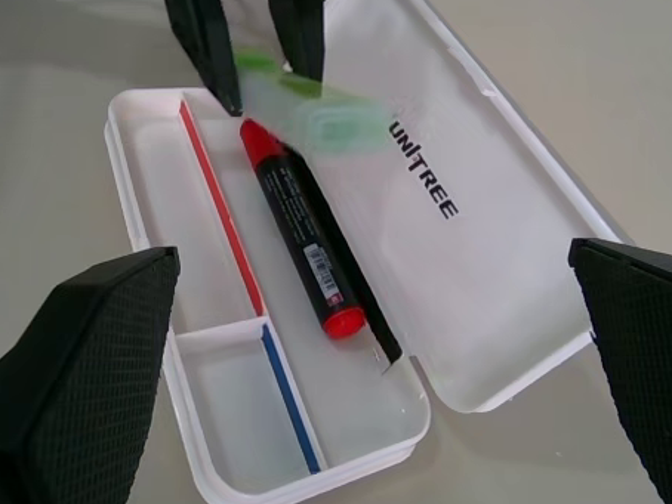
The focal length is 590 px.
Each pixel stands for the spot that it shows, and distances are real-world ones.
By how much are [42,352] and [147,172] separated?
22.3cm

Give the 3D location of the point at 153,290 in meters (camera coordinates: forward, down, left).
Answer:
(0.091, 0.006, 0.029)

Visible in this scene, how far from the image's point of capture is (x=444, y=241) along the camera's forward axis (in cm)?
22.6

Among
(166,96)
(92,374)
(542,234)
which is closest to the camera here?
(92,374)

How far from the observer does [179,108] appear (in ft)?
0.947

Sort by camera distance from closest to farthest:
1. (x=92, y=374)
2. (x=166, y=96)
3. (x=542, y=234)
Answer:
(x=92, y=374)
(x=542, y=234)
(x=166, y=96)

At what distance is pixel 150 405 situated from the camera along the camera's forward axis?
8.8 cm

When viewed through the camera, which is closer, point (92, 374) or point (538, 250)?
point (92, 374)

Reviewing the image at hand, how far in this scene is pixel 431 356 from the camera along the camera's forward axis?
22.9 cm

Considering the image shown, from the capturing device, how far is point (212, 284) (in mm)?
256

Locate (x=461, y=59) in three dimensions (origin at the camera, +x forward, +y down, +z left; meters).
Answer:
(0.217, -0.073, -0.047)

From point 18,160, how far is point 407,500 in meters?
0.227

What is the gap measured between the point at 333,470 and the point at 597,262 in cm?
14.8

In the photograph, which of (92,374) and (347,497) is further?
(347,497)

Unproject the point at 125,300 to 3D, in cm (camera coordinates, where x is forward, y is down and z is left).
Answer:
(8.0, 0.7, 2.9)

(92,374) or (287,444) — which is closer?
(92,374)

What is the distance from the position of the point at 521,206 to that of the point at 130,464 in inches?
6.18

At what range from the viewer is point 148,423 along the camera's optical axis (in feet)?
0.286

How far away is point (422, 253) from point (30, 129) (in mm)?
199

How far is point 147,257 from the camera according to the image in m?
0.092

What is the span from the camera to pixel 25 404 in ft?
0.193

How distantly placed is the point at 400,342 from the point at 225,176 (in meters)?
0.118

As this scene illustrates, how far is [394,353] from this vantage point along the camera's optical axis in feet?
0.790
